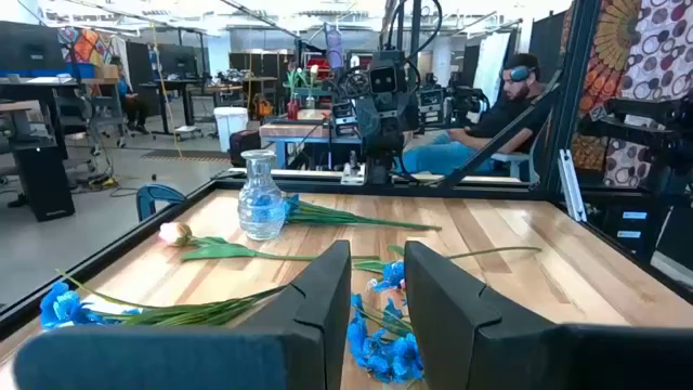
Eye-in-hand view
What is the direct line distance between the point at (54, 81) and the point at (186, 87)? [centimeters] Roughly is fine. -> ~166 centimeters
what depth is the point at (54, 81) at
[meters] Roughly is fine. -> I'd say 3.60 meters.
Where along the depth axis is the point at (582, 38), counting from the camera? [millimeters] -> Close to 639 millimeters.
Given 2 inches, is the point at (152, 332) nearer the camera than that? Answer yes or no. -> Yes
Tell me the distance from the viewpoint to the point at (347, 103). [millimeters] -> Somewhere near 578 millimeters.
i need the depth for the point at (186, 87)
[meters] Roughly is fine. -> It's roughly 5.05 meters from the lens.
